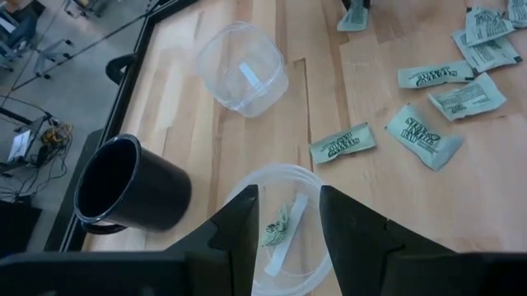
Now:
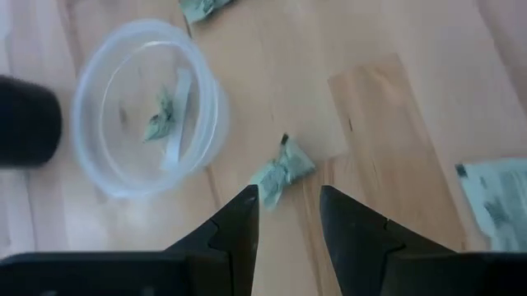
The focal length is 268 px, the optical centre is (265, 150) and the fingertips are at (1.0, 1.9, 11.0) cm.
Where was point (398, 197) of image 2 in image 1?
out of view
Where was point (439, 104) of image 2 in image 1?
out of view
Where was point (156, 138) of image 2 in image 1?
[269, 245]
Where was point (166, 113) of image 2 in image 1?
[283, 227]
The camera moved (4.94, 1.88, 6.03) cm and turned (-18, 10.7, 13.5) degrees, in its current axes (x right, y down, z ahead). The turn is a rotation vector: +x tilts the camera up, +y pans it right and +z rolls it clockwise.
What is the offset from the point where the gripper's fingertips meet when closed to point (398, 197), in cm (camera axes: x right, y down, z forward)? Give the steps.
In image 1: out of view, so can't triangulate
Estimated depth ≈ 15.1 cm
Right of the camera = (x − centre x) × depth / focal length = (398 − 265) × 15.1 / 268 = 7.5 cm
Down from the camera = (y − centre y) × depth / focal length = (197 − 150) × 15.1 / 268 = 2.6 cm
Offset = (right, down, depth) − fingertips = (7.5, 2.6, 15.1) − (1.0, 1.9, 11.0) = (6.5, 0.7, 4.1) cm
Between the fingers? no
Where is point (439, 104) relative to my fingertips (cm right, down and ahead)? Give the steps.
In image 1: out of view, so can't triangulate
Estimated depth ≈ 14.6 cm
Right of the camera ≈ 9.6 cm
Down from the camera ≈ -2.6 cm
Offset = (right, down, depth) − fingertips = (9.6, -2.6, 14.6) − (1.0, 1.9, 11.0) = (8.6, -4.5, 3.6) cm
Between the fingers? no
